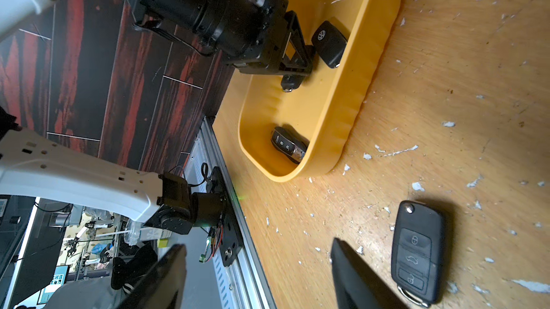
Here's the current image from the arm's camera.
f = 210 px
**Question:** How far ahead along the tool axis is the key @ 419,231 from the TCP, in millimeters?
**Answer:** About 49 millimeters along the axis.

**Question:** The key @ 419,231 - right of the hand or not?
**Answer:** Yes.

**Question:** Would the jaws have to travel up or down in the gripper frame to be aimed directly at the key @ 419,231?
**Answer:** Shift down.

